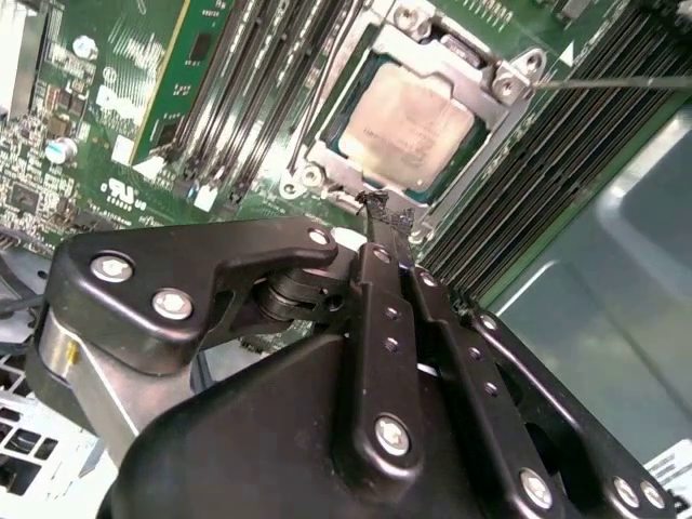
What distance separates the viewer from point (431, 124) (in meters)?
0.168

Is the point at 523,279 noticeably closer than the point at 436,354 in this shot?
No

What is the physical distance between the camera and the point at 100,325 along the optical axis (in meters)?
0.067

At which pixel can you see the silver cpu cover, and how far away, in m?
[476,65], 0.158 m

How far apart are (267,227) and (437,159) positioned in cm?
9.4

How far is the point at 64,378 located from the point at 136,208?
0.448ft

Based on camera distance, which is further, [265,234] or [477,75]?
[477,75]

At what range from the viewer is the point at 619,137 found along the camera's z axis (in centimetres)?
17.5

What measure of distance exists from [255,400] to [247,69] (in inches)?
5.32

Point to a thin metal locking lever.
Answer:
(627, 81)

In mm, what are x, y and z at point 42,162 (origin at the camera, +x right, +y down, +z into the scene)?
(-131, -41, 185)

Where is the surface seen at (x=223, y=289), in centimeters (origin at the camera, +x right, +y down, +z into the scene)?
(-2.5, 0.7, 9.0)

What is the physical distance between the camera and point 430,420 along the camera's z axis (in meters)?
0.080

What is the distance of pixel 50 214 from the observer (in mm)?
198

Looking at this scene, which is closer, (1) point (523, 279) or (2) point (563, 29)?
(2) point (563, 29)

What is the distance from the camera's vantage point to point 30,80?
165 mm

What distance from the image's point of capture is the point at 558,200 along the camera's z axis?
19.0 centimetres

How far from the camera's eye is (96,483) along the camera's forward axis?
17.0 cm
